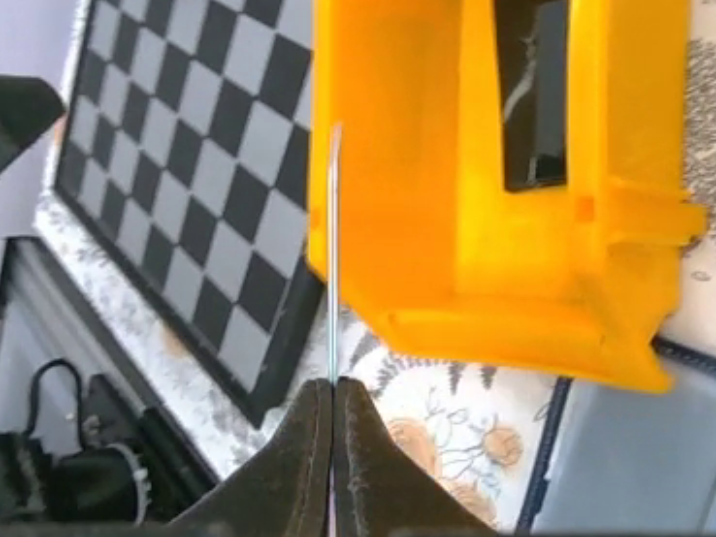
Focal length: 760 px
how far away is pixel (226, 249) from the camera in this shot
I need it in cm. 43.1
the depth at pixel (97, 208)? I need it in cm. 54.9
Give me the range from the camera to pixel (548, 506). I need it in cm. 29.6
